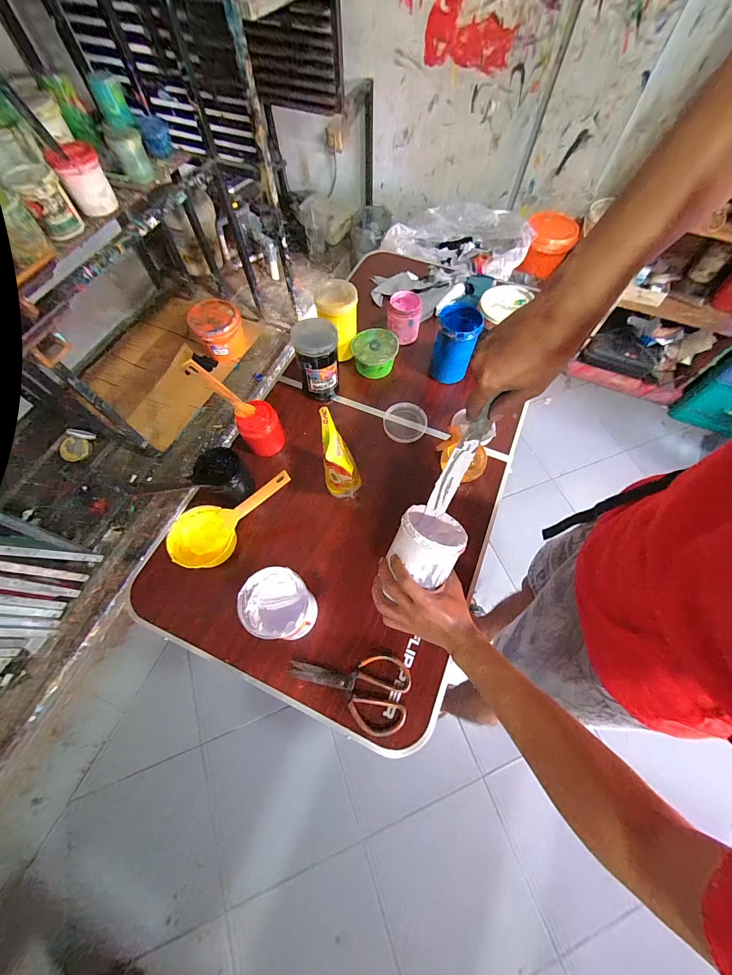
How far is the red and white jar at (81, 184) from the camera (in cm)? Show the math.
Edge pixels: (63, 145), (111, 215)
Actual size ≈ 24.3 cm
Size in pixels = sqrt((111 - 63)^2 + (215 - 145)^2) = 85 px
Focal length ≈ 330 px
Distance from the camera = focal length * actual size / size in pixels = 330 * 24.3 / 85 = 94.3 cm
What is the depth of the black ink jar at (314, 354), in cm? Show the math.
Edge pixels: (313, 317), (316, 400)
Actual size ≈ 18.8 cm
Size in pixels = sqrt((316 - 313)^2 + (400 - 317)^2) = 83 px
Distance from the camera = focal length * actual size / size in pixels = 330 * 18.8 / 83 = 74.7 cm
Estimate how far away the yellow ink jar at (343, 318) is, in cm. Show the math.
Edge pixels: (339, 279), (339, 362)
Actual size ≈ 20.1 cm
Size in pixels = 362 - 279 = 83 px
Distance from the camera = focal length * actual size / size in pixels = 330 * 20.1 / 83 = 79.9 cm
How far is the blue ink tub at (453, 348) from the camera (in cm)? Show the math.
Edge pixels: (466, 302), (439, 383)
Actual size ≈ 20.5 cm
Size in pixels = sqrt((466 - 439)^2 + (383 - 302)^2) = 85 px
Distance from the camera = focal length * actual size / size in pixels = 330 * 20.5 / 85 = 79.6 cm
